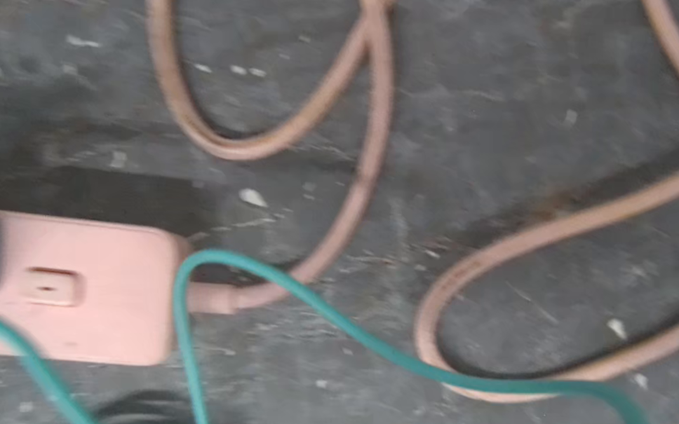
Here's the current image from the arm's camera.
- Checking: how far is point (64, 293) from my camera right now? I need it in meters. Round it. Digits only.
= 0.16
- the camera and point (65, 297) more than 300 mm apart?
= no
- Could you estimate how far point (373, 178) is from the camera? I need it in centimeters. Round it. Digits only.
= 19
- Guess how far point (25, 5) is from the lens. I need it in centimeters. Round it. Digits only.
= 20
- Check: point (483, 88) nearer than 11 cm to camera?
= no
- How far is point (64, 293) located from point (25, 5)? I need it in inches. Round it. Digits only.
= 4
